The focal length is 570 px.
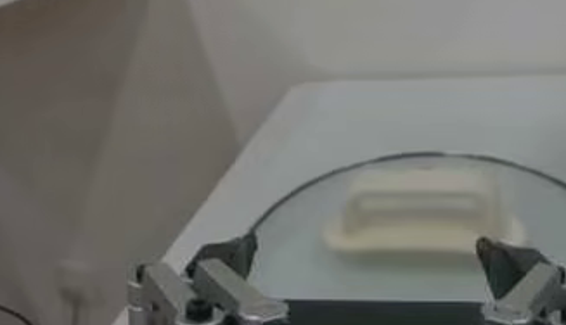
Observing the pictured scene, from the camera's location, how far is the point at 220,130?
33.33 inches

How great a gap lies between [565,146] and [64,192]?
812 mm

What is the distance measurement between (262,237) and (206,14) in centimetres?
39.8

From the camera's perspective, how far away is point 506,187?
0.461m

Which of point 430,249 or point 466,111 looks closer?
point 430,249

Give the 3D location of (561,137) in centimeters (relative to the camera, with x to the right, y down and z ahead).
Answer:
(26.4, -2.3, 51.3)

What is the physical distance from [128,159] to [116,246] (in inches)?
7.33

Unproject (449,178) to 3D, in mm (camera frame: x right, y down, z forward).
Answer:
(110, 11, 368)

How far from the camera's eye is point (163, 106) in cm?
85.9

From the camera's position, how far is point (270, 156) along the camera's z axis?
23.35 inches

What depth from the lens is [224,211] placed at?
0.521 metres

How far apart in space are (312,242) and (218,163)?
0.443 m

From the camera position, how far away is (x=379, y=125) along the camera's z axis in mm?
604

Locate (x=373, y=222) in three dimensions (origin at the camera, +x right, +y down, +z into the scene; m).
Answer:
(0.063, 0.041, 0.394)

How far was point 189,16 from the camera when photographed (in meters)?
0.772

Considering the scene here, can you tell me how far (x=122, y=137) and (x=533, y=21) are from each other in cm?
62.4

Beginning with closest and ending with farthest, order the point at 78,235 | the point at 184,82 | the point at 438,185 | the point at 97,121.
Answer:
the point at 438,185 < the point at 184,82 < the point at 97,121 < the point at 78,235

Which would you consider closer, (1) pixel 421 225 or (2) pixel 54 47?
(1) pixel 421 225

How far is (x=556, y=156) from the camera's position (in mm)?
490

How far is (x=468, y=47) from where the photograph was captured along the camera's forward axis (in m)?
0.664

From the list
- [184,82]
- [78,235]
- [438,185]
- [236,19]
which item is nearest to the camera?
[438,185]

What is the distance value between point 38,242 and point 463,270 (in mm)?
907

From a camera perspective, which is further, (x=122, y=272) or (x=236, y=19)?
(x=122, y=272)
